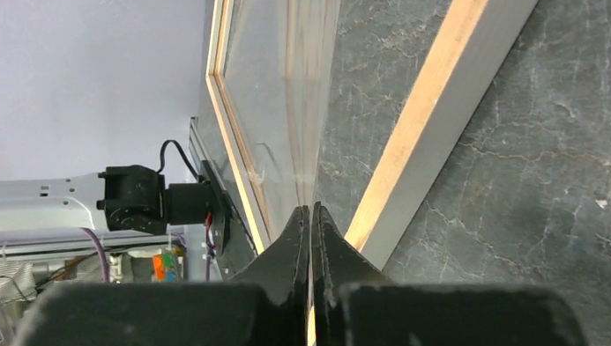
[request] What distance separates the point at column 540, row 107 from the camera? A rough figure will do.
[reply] 12 cm
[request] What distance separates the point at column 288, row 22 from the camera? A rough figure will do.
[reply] 32 cm
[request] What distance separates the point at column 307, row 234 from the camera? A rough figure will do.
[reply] 11 cm
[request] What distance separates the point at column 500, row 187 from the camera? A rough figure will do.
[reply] 13 cm
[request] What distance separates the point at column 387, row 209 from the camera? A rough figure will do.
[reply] 16 cm
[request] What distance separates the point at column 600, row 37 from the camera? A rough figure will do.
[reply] 10 cm
